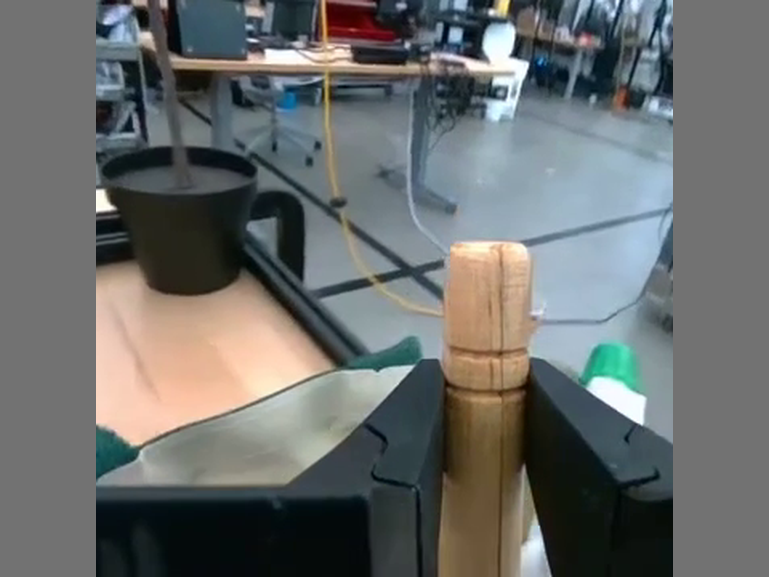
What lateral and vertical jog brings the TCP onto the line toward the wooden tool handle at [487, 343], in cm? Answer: right: 0.1 cm, up: 1.4 cm
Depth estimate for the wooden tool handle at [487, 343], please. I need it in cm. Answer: about 9.4 cm
